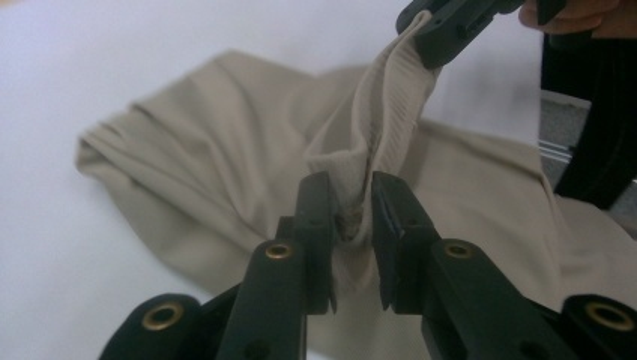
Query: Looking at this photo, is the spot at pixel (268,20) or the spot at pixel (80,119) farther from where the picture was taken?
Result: the spot at pixel (268,20)
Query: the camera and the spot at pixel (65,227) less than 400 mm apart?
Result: yes
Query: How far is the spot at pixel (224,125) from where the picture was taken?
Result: 211 mm
